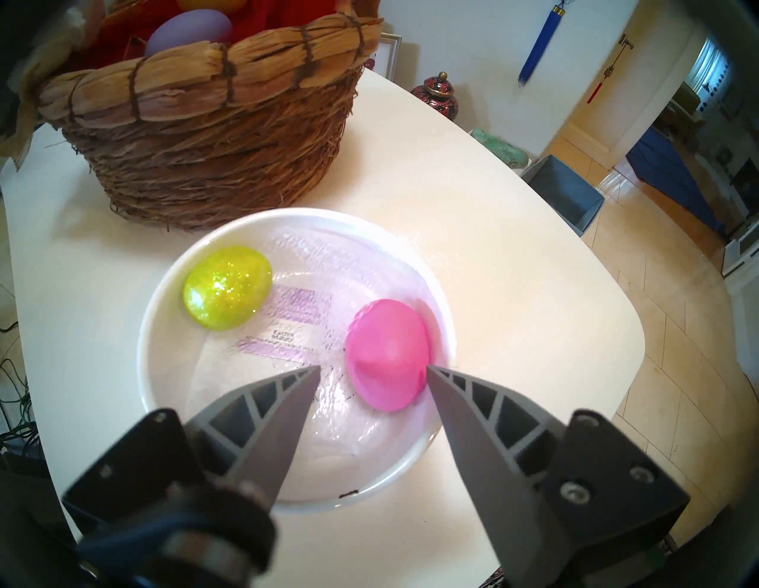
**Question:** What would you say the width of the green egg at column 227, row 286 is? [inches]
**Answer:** Roughly 1.7 in.

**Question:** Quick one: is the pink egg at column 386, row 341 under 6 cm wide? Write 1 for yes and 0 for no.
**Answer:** 1

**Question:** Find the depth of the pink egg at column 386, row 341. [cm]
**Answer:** Roughly 12.7 cm.

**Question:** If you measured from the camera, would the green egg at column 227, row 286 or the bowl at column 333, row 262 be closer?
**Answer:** The green egg.

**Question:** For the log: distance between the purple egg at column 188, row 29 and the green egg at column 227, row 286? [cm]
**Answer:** Roughly 13.9 cm.

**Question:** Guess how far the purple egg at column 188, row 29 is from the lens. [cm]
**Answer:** Roughly 11.6 cm.

